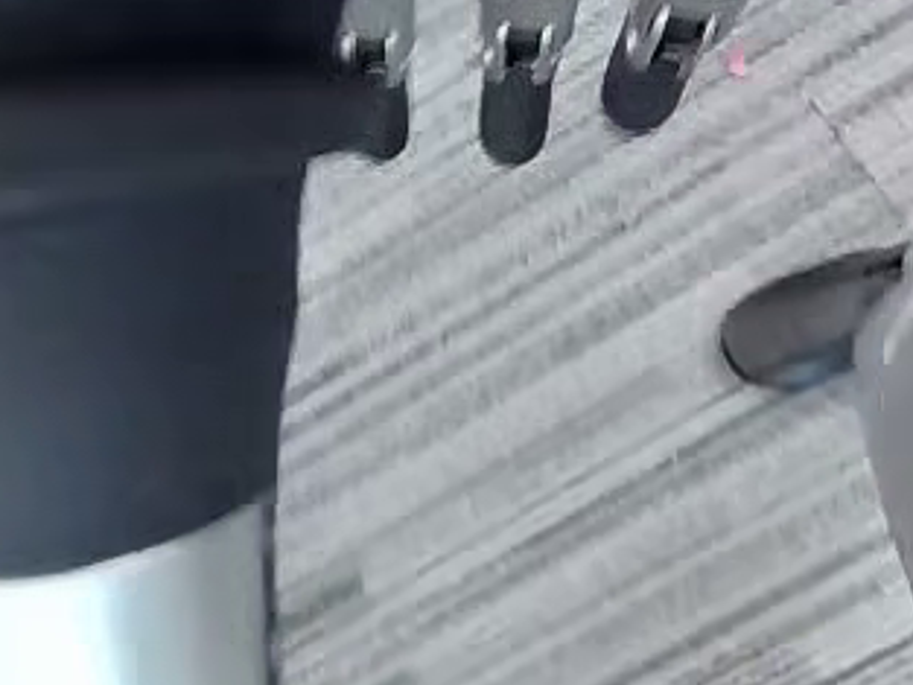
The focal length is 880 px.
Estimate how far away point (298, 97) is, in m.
0.050
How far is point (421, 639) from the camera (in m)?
0.579
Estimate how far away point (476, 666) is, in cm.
56.9
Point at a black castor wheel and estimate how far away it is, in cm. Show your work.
Pixel: (789, 333)
Edge pixels: (805, 272), (841, 374)
Span in pixels = sqrt((841 - 805)**2 + (374 - 272)**2) = 108 px
Real span ~ 6.6 cm
Distance from the camera = focal length * real span / span in pixels = 880 * 6.6 / 108 = 53.8 cm
